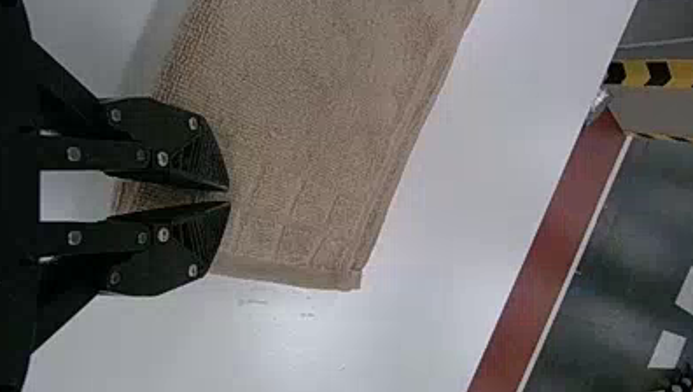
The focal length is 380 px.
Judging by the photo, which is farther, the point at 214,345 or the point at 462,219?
the point at 462,219

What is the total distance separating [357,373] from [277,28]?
27.5cm

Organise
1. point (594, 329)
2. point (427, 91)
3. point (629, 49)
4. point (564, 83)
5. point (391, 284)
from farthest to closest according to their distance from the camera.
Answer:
point (594, 329) → point (629, 49) → point (564, 83) → point (391, 284) → point (427, 91)

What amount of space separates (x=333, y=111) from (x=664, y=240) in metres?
4.947

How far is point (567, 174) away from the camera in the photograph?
2211mm

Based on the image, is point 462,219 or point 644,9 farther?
point 644,9

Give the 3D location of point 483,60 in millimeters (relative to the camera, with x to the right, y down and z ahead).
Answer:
(118, -116, 320)

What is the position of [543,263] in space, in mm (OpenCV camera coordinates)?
(1240, 424, 2347)

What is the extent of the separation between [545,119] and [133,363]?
1.353 ft

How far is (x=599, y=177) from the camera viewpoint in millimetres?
2496

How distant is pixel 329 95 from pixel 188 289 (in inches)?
5.55

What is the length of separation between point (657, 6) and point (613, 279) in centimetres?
231.6

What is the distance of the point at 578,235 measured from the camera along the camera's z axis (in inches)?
100.19

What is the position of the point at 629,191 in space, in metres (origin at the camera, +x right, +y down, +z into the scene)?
(2.224, -0.035, 2.900)

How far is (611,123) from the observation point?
2.374 meters

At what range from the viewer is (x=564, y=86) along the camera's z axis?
1.306ft

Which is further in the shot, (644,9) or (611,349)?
(611,349)

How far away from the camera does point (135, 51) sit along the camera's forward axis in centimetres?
17.9

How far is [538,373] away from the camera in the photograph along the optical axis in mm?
2776

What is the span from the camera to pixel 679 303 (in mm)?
5053

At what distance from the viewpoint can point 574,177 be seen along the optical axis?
227.5 cm

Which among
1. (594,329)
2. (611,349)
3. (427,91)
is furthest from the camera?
(611,349)

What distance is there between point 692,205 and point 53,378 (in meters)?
5.663
